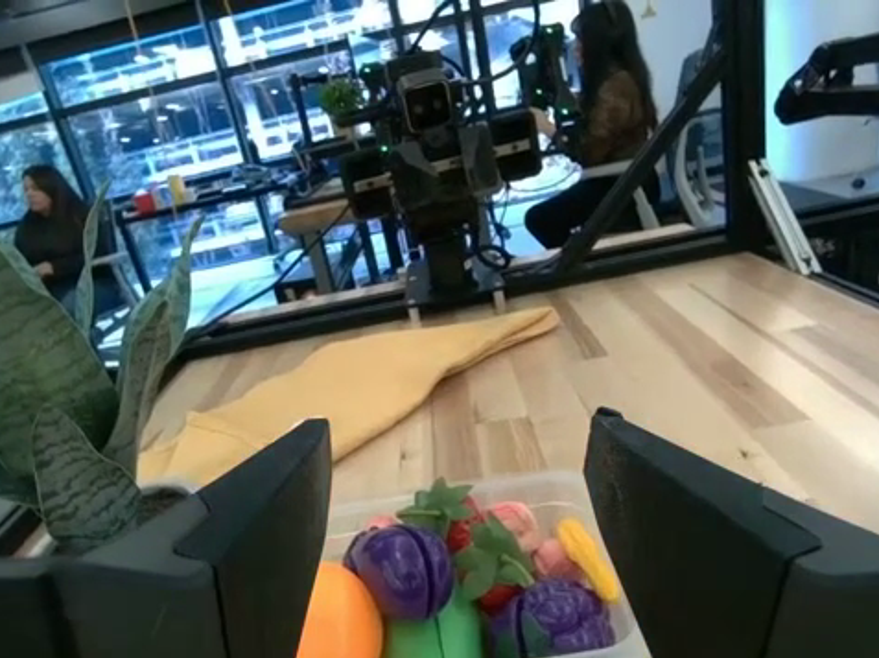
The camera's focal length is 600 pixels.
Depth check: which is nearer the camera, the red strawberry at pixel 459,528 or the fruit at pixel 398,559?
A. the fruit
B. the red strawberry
A

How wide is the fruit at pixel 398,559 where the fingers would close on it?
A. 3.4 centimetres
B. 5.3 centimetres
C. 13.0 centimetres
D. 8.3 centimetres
A

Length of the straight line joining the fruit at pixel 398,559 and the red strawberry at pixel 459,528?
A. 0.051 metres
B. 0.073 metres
A

